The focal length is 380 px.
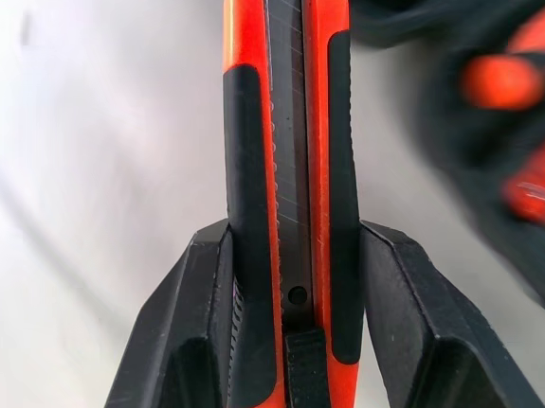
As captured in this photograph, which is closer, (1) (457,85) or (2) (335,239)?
(2) (335,239)

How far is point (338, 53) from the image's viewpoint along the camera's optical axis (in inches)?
3.67

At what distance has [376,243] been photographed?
0.084 metres

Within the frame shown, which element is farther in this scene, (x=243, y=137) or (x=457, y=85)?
(x=457, y=85)

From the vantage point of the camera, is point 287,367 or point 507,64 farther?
point 507,64

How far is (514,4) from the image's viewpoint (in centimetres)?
13.0

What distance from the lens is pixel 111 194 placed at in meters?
0.164

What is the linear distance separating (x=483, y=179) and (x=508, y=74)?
0.123 ft

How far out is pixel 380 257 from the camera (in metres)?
0.081

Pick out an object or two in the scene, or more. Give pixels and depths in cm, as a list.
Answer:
- knife (289, 174): 9.6 cm

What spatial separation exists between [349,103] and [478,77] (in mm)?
72

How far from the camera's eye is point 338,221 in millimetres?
93

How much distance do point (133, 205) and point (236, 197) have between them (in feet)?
0.305

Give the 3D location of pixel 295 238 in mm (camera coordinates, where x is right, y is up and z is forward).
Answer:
(6, -9, 96)

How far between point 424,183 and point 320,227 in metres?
0.072

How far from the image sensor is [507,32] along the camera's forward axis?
13.2 centimetres

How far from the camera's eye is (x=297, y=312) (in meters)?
0.098

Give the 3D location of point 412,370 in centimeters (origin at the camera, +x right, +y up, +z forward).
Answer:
(2.4, -2.9, 6.3)
